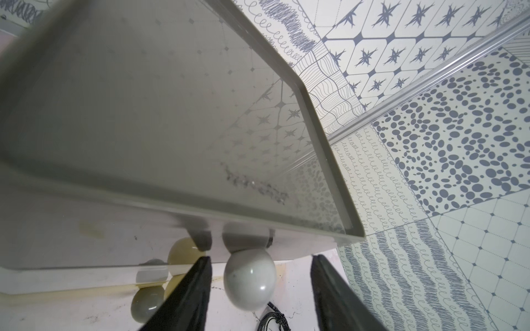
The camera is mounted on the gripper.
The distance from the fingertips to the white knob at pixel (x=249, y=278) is 0.8 cm.
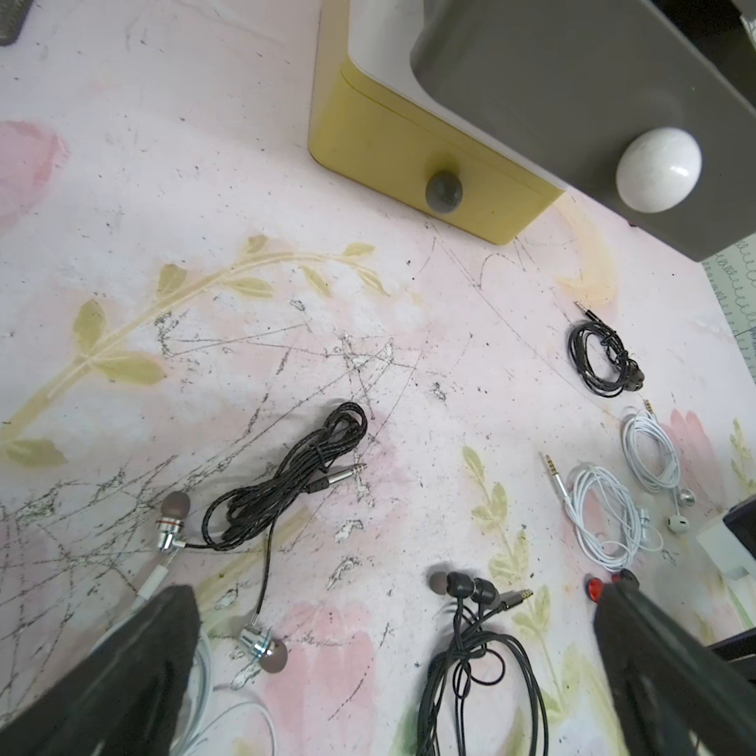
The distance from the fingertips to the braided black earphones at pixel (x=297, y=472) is 12.7 cm.
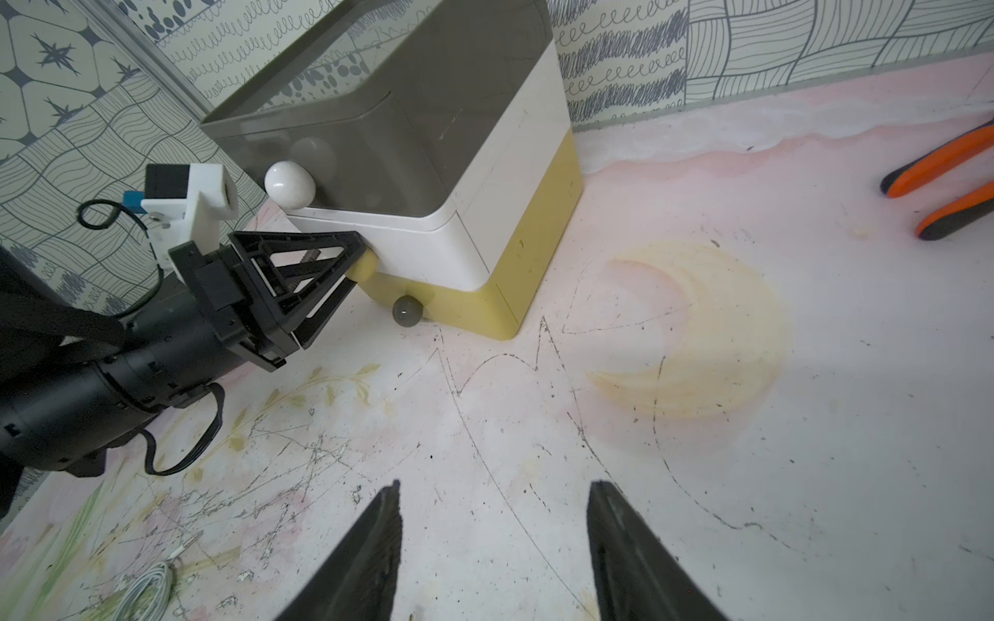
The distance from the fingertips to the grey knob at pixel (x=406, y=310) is 24.2 cm.
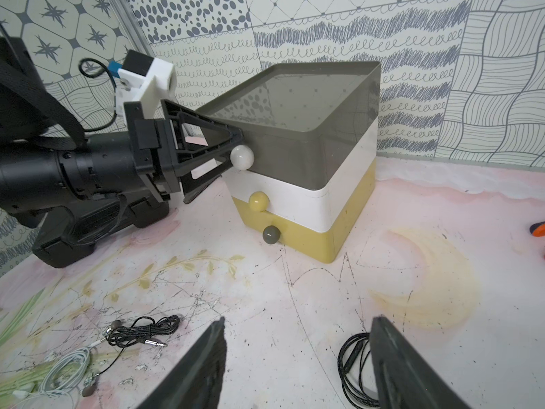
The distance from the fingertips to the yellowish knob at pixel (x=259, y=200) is 24.5 cm.
